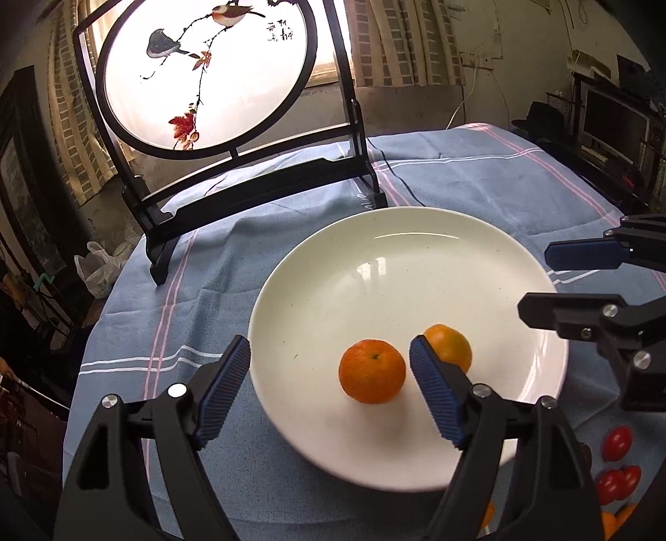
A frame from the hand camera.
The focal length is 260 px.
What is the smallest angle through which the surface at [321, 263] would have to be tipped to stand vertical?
Roughly 54 degrees.
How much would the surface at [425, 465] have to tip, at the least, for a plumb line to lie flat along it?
Roughly 41 degrees.
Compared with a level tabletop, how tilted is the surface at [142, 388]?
Roughly 0 degrees.
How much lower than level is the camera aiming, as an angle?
Roughly 44 degrees.
